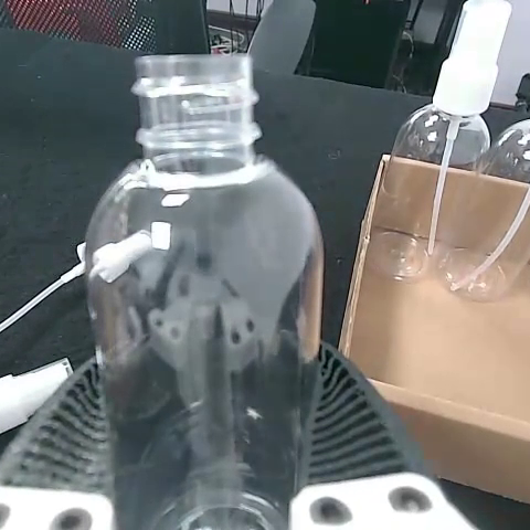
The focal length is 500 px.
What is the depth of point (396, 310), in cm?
26.9
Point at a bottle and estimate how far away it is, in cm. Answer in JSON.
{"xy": [447, 135], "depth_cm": 24.5}
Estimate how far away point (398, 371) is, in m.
0.247
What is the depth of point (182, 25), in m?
0.575
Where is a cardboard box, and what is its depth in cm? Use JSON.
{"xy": [491, 383], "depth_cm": 24.4}
